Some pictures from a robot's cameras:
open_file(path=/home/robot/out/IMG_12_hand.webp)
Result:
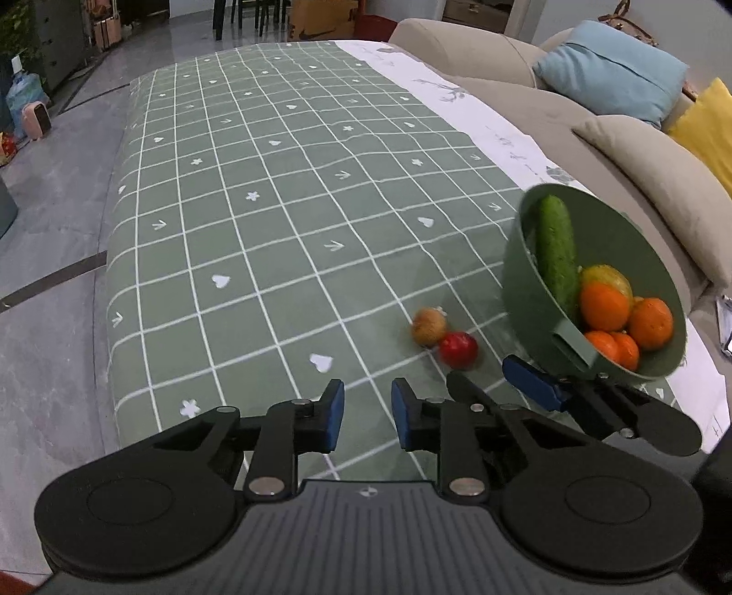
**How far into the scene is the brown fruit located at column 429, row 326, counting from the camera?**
0.234 m

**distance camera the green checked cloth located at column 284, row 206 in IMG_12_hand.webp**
0.310 m

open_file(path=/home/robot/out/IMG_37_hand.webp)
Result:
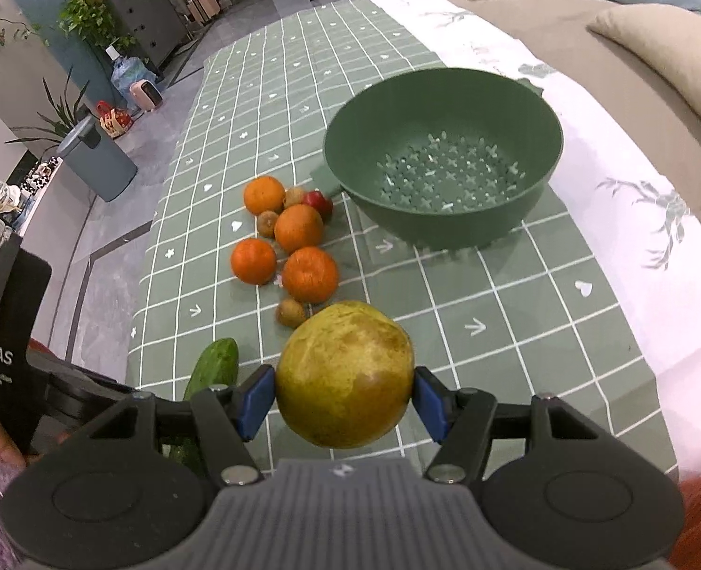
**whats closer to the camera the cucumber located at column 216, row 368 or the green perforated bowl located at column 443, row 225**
The green perforated bowl

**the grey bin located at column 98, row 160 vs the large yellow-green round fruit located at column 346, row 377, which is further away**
The grey bin

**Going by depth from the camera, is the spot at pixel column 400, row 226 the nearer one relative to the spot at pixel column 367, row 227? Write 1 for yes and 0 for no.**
1

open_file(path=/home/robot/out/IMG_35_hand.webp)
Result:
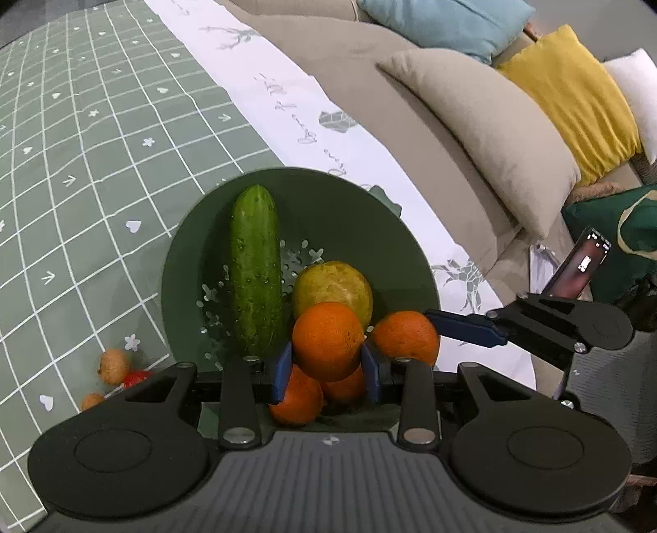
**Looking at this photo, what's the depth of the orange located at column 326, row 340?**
0.140 m

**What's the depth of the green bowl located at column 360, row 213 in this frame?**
0.248 m

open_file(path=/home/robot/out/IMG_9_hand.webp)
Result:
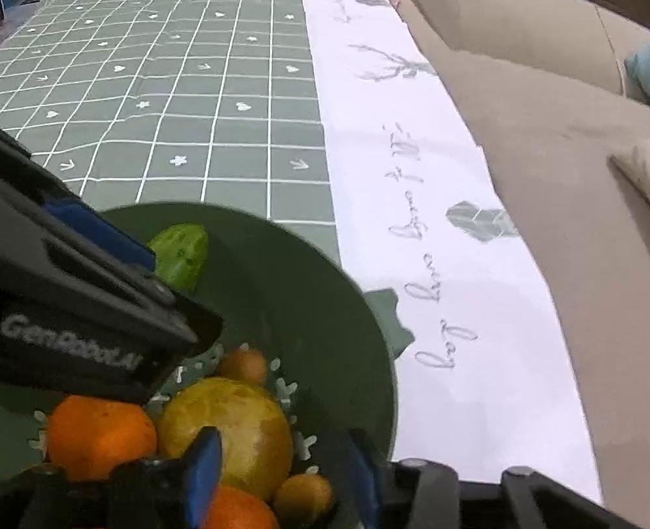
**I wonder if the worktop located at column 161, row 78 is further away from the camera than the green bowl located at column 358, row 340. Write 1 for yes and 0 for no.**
1

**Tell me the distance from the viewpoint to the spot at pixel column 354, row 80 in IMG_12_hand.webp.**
0.519 m

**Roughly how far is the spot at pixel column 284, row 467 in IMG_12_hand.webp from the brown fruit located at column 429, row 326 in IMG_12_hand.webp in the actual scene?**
0.180 m

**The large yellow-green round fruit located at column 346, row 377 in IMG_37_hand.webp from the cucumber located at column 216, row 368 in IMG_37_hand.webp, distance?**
0.178 m

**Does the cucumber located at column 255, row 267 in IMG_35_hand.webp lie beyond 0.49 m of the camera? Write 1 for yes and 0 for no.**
0

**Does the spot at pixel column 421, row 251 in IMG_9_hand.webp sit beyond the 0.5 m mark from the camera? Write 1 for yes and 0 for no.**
0

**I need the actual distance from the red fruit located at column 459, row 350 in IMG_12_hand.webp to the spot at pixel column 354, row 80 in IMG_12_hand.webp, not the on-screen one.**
0.532 m

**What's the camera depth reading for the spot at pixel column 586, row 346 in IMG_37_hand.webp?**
0.213 m

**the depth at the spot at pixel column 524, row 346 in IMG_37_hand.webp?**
0.229 m

